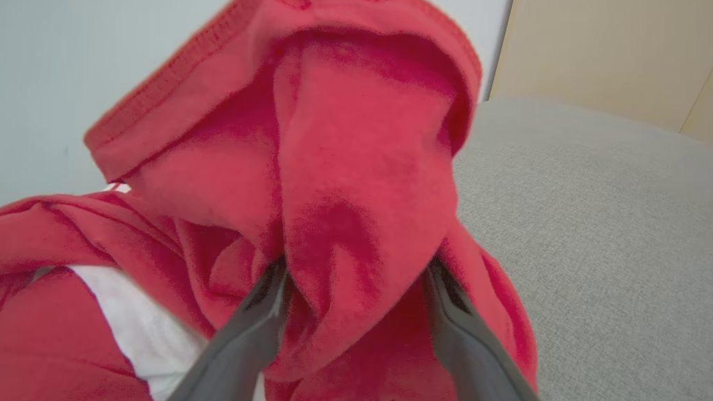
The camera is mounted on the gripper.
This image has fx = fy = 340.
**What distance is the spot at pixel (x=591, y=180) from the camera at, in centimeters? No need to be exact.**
34

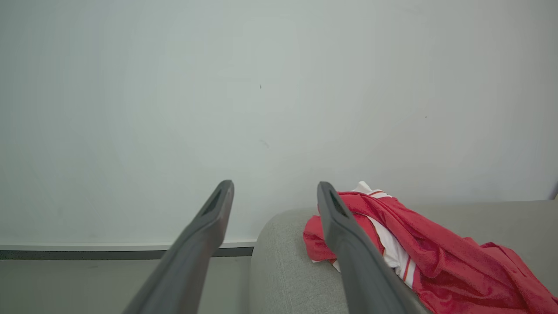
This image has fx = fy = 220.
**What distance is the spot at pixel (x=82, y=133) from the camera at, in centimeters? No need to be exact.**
57

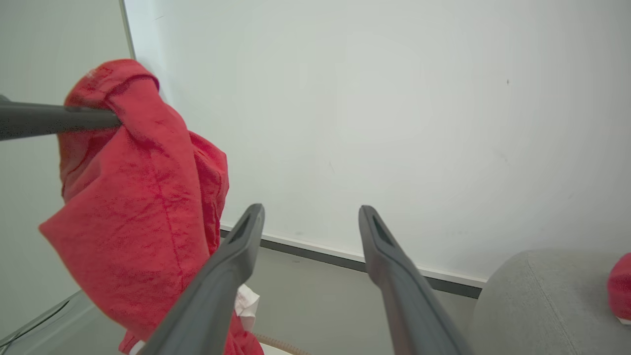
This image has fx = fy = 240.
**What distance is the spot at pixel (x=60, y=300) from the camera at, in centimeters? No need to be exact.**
60

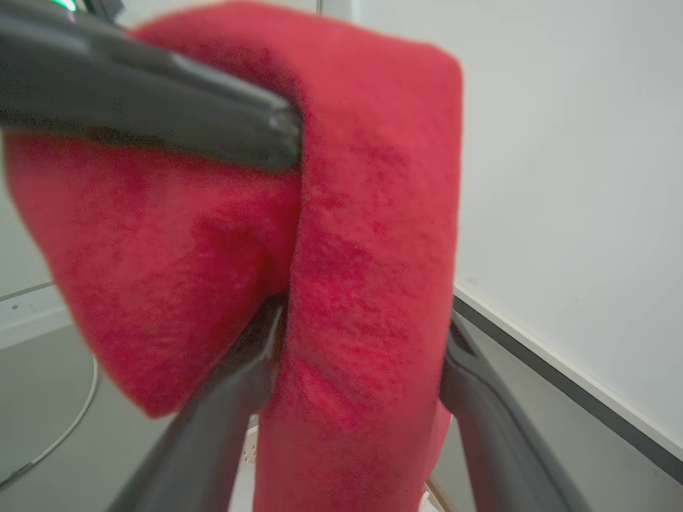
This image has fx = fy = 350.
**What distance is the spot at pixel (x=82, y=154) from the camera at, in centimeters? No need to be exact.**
8

